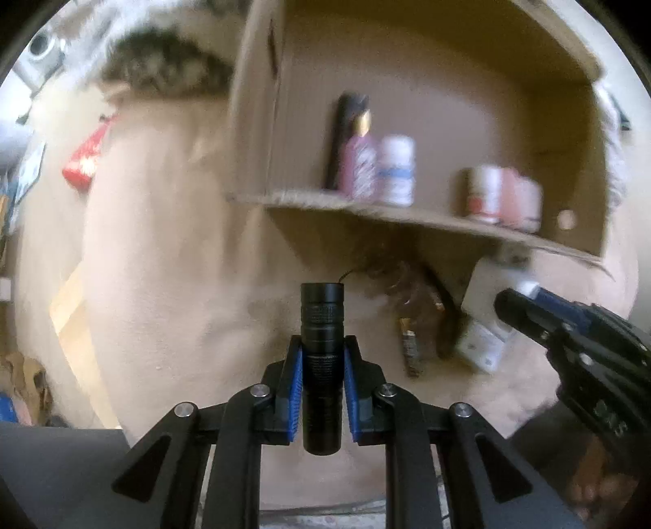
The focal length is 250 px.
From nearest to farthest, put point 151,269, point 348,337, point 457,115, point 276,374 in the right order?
point 276,374
point 348,337
point 151,269
point 457,115

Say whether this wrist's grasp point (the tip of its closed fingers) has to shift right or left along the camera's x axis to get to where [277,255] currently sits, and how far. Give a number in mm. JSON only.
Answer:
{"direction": "left", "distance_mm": 29}

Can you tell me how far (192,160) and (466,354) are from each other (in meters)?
0.247

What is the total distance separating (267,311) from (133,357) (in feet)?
0.347

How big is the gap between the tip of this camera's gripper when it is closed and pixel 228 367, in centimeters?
6.4

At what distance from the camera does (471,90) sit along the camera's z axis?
15.9 centimetres

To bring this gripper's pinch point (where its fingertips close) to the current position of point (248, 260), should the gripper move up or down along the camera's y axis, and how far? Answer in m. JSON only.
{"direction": "up", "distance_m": 0.045}

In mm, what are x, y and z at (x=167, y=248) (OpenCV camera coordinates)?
(-105, -19, 145)

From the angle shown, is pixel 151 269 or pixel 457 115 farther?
pixel 457 115

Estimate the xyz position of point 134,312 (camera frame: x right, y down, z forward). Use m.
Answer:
(-0.130, 0.025, 0.136)

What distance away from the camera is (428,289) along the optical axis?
17.1cm

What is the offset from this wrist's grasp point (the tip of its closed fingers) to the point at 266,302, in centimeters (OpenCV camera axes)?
(-3.5, -1.9, 2.2)

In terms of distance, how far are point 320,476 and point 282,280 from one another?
0.480 feet

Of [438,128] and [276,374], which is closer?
[276,374]

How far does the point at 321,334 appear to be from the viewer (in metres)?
0.106

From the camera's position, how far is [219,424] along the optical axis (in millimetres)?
65

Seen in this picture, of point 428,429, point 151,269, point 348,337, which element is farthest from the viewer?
point 151,269

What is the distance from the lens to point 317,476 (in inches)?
5.55

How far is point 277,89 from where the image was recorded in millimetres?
148

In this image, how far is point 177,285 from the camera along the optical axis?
14.4 centimetres

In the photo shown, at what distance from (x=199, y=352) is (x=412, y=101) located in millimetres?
246

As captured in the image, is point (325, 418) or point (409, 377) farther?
point (409, 377)

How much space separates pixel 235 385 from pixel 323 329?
0.081 meters

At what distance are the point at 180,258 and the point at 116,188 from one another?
9.4 cm

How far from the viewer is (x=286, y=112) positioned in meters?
0.154

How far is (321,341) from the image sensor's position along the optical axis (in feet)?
0.346

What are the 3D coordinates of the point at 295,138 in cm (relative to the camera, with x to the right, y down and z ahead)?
(-2.0, -10.0, 16.0)
